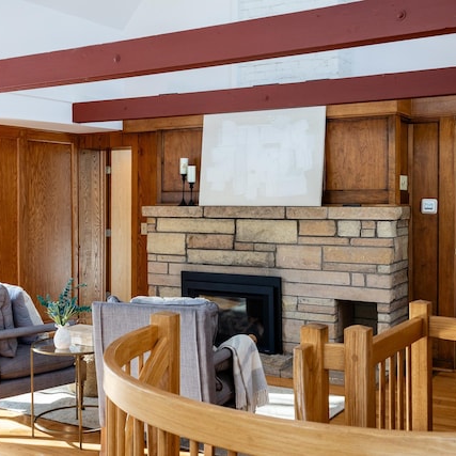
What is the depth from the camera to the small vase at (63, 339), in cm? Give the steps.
Edges: (61, 325), (61, 350)
Actual span parallel to the image plane ~ 15.5 cm
Apparent span = 350 - 325 = 25 px
Focal length ~ 700 px
Distance = focal length * actual span / apparent span = 700 * 15.5 / 25 = 434.0 cm
